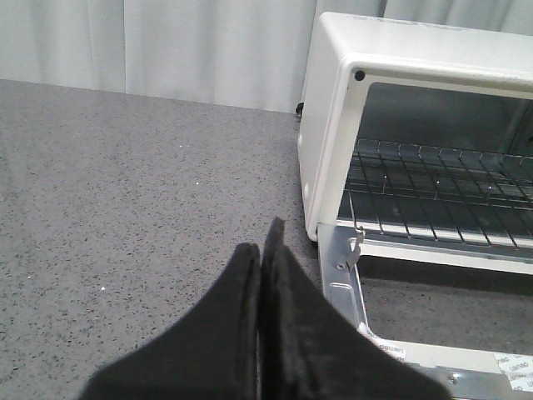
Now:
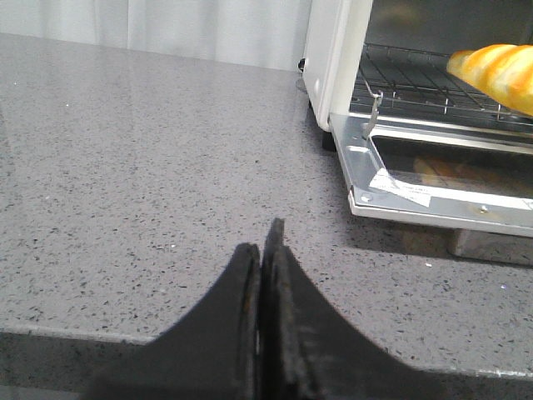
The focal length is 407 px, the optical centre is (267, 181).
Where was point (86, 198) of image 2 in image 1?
[81, 352]
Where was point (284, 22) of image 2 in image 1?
[282, 66]
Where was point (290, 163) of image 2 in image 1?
hidden
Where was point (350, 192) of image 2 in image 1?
hidden
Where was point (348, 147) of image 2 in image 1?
[331, 284]
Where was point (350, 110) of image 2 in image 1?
[338, 217]
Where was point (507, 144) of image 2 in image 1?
[490, 259]
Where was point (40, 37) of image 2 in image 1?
[39, 81]
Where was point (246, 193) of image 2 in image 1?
hidden
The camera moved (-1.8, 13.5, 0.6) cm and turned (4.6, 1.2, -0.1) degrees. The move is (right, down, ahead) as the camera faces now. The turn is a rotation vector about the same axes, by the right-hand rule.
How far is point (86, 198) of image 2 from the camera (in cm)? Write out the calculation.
In image 1: (81, 352)
Lens distortion: small
Corrected for the turn = (81, 352) rotated by (-4.6, -1.2, 0.1) degrees = (63, 394)
Shift in y = 394 - 198 = 196 px
Pixels from centre = 394 - 181 = 213 px
Depth = (focal length * move down - pixels from centre * move ahead) / shift = (407 * 13.5 - 213 * 0.6) / 196 = (5494.5 - 127.8) / 196 = 5366.7 / 196 = 27.4 cm
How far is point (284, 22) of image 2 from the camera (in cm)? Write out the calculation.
In image 1: (282, 66)
Lens distortion: small
Corrected for the turn = (282, 66) rotated by (-4.6, -1.2, 0.1) degrees = (273, 101)
Shift in y = 101 - 22 = 79 px
Pixels from centre = 101 - 181 = -80 px
Depth = (focal length * move down - pixels from centre * move ahead) / shift = (407 * 13.5 - (-80) * 0.6) / 79 = (5494.5 - (-48)) / 79 = 5542.5 / 79 = 70.2 cm
